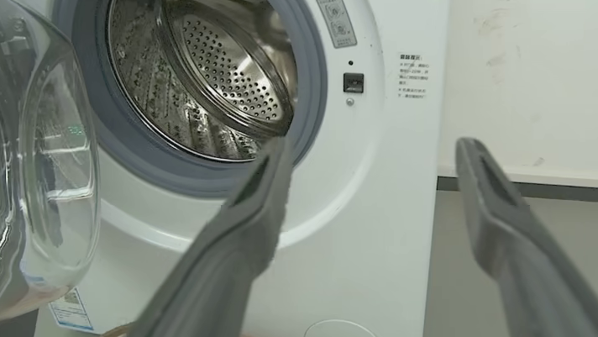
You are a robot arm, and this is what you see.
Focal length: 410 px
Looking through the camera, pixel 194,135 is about 83.3 centimeters away.
